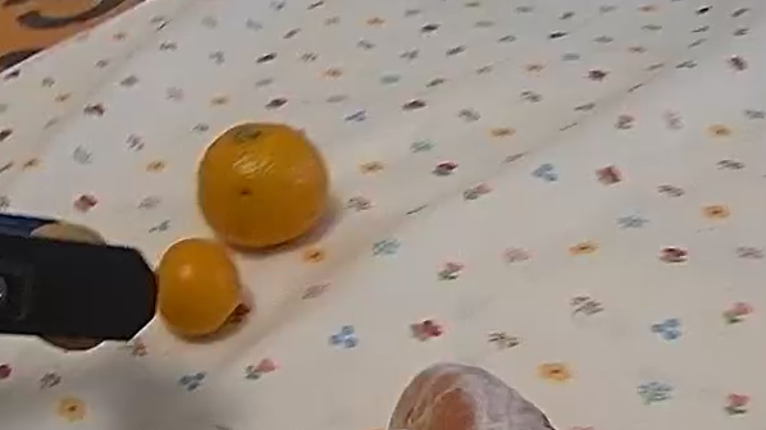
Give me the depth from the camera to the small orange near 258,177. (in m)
Approximately 0.269 m
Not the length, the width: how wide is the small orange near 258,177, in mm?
Approximately 39 mm
